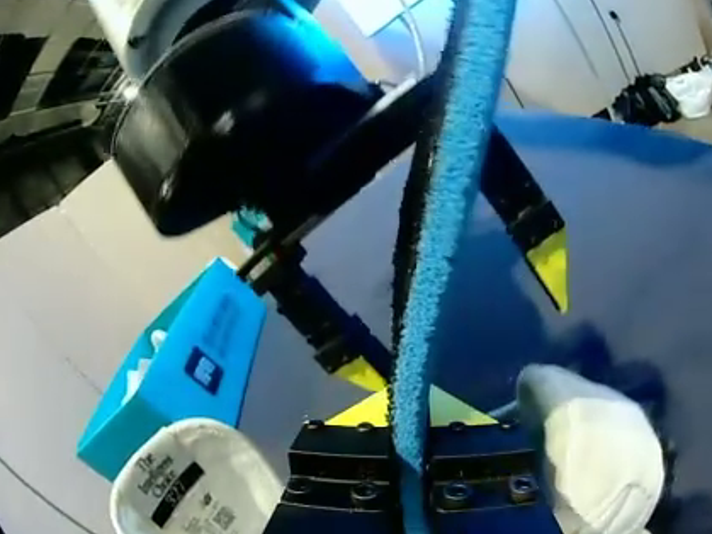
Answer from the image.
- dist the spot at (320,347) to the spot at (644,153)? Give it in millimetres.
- roughly 377 millimetres
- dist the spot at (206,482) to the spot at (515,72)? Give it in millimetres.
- roughly 2235 millimetres
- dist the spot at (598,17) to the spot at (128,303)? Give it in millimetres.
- roughly 3484 millimetres
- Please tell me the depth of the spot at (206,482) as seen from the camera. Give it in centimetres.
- roughly 12.7 centimetres
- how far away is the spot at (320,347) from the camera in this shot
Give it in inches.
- roughly 6.6 inches
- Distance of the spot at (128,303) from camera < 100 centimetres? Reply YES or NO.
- NO
